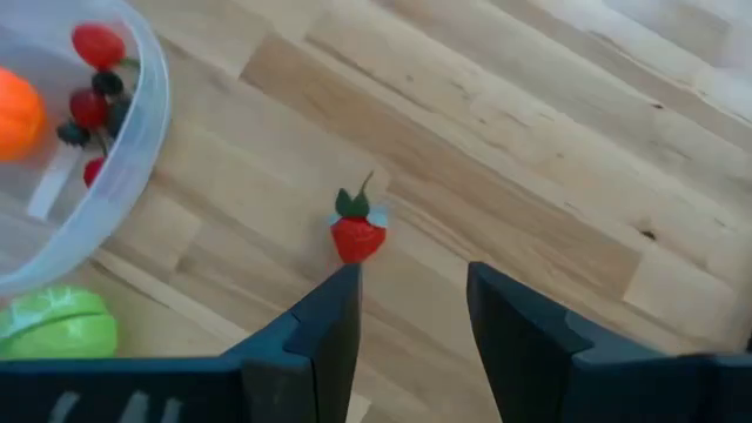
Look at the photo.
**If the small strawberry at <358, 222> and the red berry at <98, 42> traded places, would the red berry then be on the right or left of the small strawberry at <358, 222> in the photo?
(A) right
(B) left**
(A)

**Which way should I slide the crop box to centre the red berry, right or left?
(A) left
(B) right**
(A)

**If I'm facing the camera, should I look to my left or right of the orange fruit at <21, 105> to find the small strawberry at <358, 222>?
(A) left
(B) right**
(A)

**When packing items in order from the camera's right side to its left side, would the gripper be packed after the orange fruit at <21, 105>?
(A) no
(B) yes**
(A)

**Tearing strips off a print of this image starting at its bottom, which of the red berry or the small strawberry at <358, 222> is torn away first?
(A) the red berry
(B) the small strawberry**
(B)

